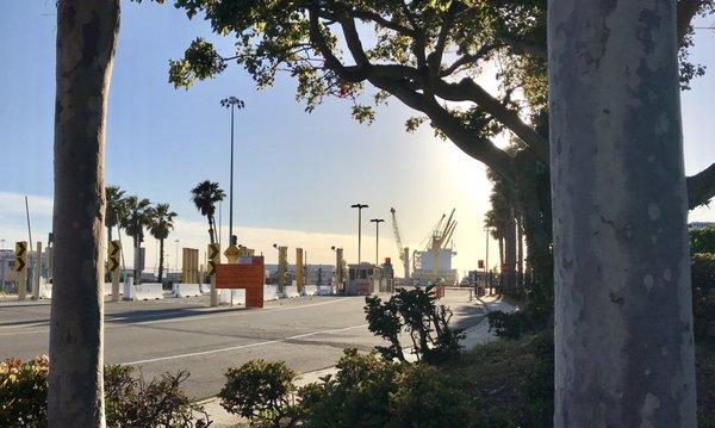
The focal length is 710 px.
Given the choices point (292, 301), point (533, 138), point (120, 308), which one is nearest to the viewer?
point (533, 138)

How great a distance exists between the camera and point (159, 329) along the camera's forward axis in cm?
2061

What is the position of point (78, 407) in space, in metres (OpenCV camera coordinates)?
(-1.55, 1.07, 3.95)

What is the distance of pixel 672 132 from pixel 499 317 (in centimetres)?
982

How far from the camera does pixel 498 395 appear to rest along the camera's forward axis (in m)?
7.31

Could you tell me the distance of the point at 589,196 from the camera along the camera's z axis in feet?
6.57

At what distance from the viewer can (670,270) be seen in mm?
1937

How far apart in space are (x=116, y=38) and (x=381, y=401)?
295 cm

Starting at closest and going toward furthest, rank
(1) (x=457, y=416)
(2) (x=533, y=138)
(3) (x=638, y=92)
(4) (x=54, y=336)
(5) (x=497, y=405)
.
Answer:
(3) (x=638, y=92) → (4) (x=54, y=336) → (1) (x=457, y=416) → (5) (x=497, y=405) → (2) (x=533, y=138)

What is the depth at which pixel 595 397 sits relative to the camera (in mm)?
1932

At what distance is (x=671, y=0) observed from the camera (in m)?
2.07

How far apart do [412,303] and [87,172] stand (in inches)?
223

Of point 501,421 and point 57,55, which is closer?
point 57,55

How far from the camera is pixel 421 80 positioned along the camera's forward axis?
35.7 ft

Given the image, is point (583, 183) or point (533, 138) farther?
point (533, 138)

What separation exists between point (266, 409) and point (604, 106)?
5.19 meters

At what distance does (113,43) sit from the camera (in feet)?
13.6

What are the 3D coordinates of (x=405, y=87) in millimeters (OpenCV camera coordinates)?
(770, -2016, 11328)

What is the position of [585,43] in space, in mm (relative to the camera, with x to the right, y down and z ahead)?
(656, -490, 2041)

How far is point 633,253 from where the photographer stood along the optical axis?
75.8 inches

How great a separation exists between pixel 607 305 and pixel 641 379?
8.3 inches

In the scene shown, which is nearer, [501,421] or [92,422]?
[92,422]

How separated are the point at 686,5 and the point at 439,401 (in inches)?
278
